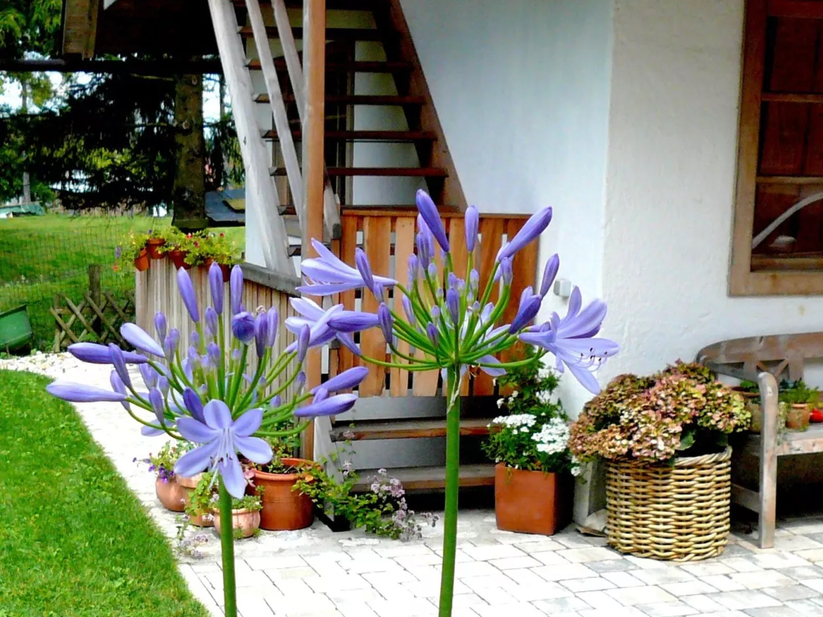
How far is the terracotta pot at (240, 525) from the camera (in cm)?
538.7
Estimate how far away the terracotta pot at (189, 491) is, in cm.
559.8
